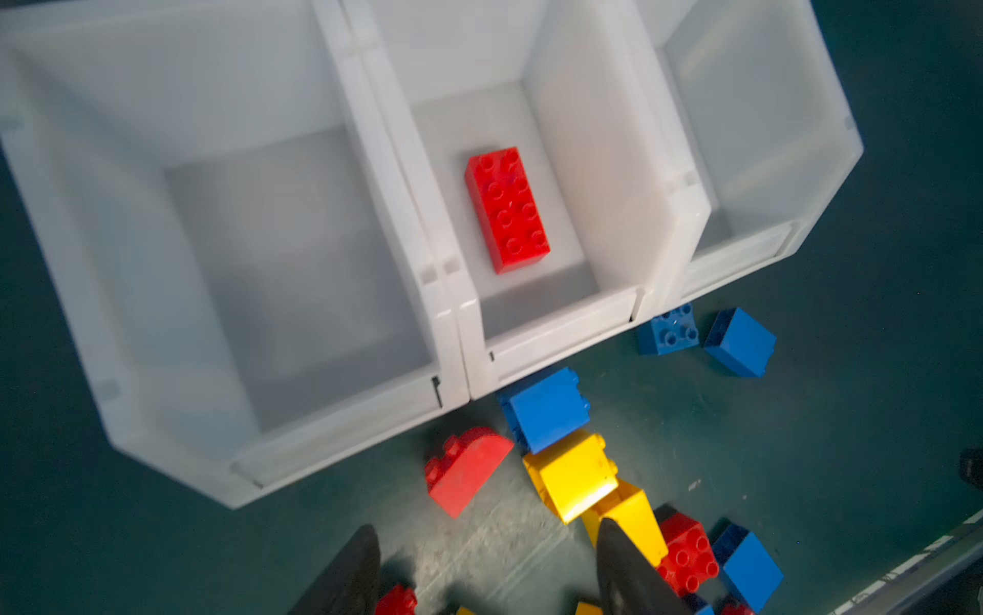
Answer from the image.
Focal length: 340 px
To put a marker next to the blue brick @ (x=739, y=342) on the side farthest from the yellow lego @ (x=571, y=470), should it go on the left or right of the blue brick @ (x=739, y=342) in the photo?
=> right
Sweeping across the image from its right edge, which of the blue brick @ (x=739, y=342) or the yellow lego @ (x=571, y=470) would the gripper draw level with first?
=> the blue brick
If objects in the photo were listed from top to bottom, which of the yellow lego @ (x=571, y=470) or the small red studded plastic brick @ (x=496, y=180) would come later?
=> the yellow lego
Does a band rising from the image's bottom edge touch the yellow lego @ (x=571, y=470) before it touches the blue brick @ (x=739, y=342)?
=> yes
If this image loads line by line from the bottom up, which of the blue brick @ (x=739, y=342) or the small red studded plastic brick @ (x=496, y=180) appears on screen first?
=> the blue brick
